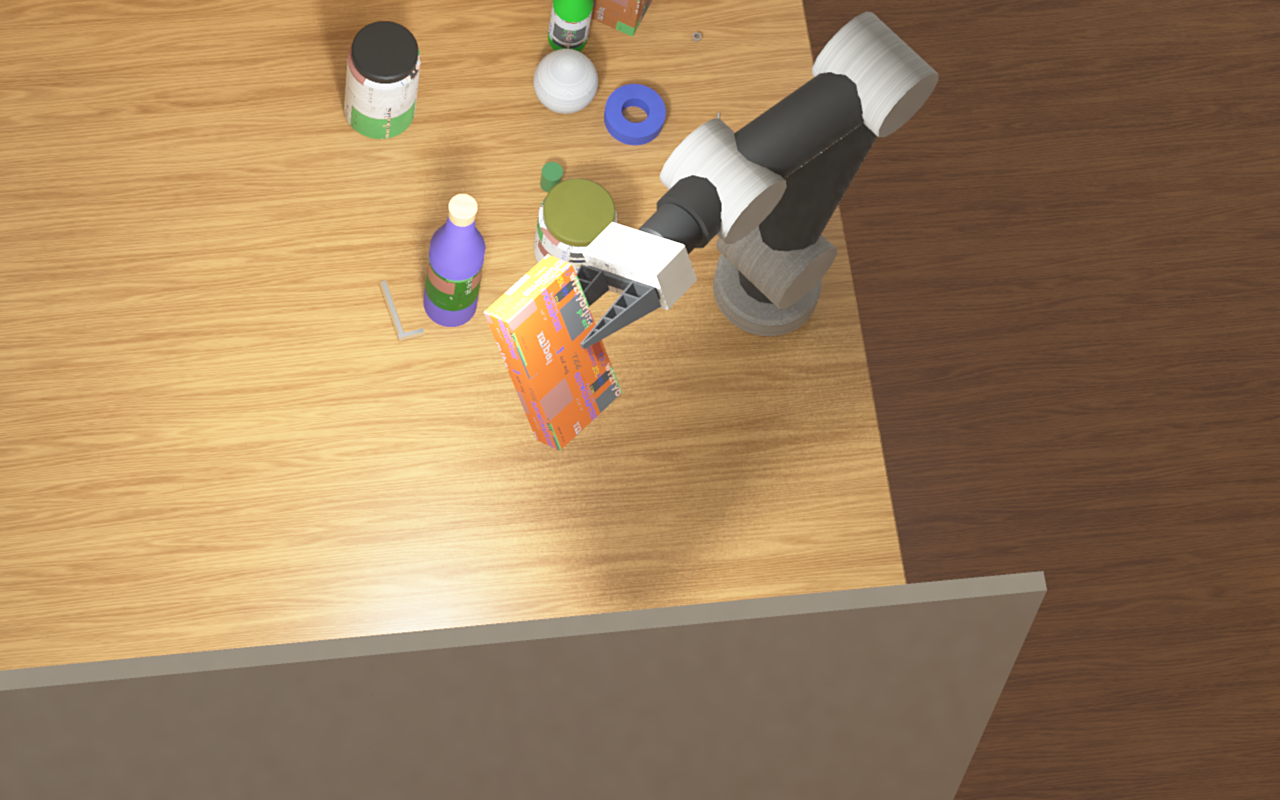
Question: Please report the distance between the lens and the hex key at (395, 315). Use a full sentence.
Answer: The hex key at (395, 315) sits 5.2 m from the camera.

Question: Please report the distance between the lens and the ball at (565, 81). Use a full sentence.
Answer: The ball at (565, 81) sits 5.2 m from the camera.

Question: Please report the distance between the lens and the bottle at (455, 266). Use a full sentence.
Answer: The bottle at (455, 266) sits 5.0 m from the camera.

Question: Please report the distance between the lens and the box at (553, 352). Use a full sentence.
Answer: The box at (553, 352) sits 4.7 m from the camera.

